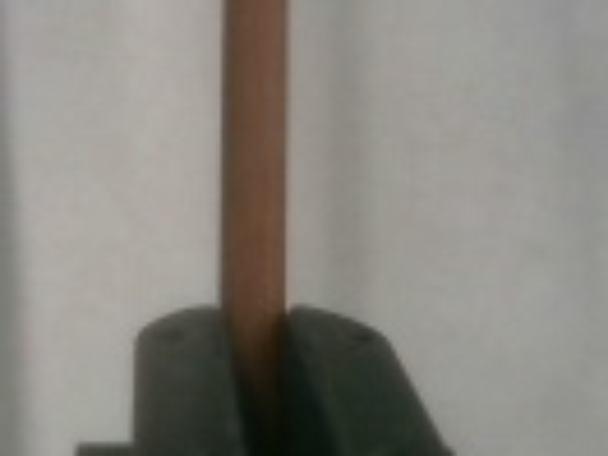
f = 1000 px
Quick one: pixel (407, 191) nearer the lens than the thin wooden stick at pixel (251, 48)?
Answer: No.
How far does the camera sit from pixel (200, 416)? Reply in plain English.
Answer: Its depth is about 7.8 cm.
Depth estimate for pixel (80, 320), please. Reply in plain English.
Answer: 16.5 cm, roughly.
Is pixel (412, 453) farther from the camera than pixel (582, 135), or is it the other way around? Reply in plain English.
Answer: Pixel (582, 135), I'd say.
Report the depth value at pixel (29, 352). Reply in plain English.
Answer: It's 16.1 cm away.
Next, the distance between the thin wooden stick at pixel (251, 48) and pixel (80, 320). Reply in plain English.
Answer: roughly 8.7 cm
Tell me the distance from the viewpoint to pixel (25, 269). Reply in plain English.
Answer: The depth is 16.3 cm.
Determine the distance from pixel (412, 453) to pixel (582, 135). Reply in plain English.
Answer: ~14.4 cm
